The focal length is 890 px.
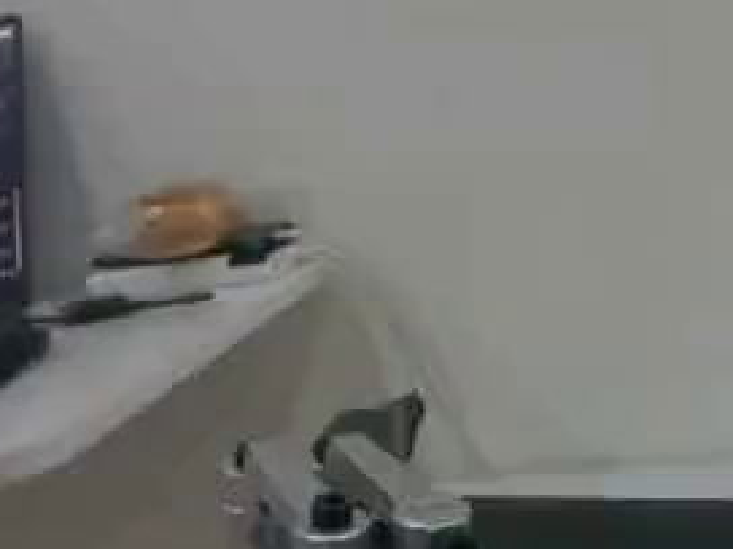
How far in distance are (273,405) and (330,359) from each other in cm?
7.5

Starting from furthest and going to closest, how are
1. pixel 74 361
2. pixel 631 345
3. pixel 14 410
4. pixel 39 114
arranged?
pixel 39 114 → pixel 631 345 → pixel 74 361 → pixel 14 410

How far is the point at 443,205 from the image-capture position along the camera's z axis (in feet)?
2.430

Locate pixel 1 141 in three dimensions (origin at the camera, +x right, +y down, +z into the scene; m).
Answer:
(-0.305, -0.118, 0.836)

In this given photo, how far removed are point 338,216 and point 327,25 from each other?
161 millimetres

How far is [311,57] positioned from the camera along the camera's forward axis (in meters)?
0.758

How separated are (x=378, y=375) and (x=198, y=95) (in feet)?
0.952

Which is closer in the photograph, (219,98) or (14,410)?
(14,410)

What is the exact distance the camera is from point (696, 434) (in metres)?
0.699

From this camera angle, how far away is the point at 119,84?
0.838 metres

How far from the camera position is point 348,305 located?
0.797 m

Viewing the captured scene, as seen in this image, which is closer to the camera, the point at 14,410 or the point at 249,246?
the point at 14,410

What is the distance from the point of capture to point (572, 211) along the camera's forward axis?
697 mm

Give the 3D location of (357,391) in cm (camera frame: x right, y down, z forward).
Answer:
(-0.3, 10.2, 81.5)

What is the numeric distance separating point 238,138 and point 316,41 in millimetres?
113

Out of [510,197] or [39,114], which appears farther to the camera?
[39,114]

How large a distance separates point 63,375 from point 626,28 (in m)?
0.453

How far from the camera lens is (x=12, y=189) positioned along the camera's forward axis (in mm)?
832

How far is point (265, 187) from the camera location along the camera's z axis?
31.61 inches

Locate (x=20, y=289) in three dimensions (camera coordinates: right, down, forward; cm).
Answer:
(-28.2, 0.9, 82.5)

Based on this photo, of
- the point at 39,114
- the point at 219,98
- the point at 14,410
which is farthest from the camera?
the point at 39,114

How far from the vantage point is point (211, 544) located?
0.926 metres

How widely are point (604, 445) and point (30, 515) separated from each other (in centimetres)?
59.7
